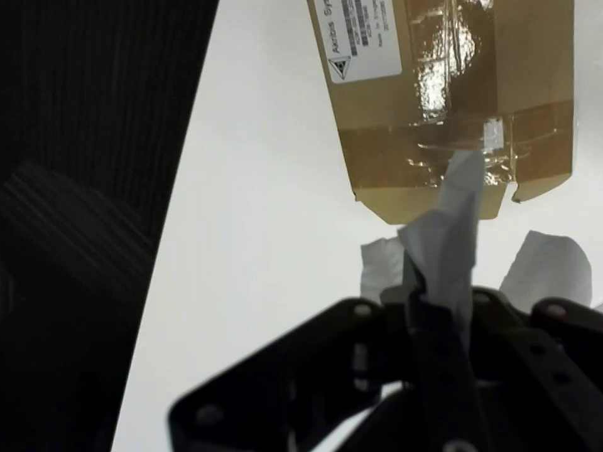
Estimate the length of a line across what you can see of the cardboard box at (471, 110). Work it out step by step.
True size ~ 15.8 cm
Edge pixels: (333, 112), (573, 110)
Size in the image = sqrt((573 - 333)**2 + (112 - 110)**2) = 240 px
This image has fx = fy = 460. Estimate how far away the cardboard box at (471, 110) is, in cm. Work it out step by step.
Depth = focal length * true size / size in the image = 460 * 15.8 / 240 = 30.3 cm
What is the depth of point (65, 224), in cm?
149.5
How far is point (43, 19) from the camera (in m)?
1.162
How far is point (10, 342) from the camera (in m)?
1.877
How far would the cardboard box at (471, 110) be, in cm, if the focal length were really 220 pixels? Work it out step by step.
Depth = focal length * true size / size in the image = 220 * 15.8 / 240 = 14.5 cm
